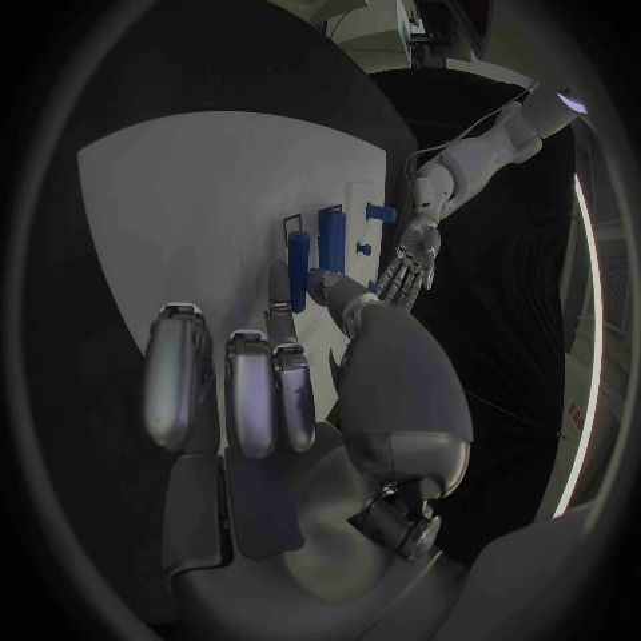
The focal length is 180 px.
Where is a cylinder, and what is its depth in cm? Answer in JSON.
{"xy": [330, 221], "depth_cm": 15.2}
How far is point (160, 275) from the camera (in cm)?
7.8
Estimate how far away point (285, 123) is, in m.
0.114
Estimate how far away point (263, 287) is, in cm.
14.4
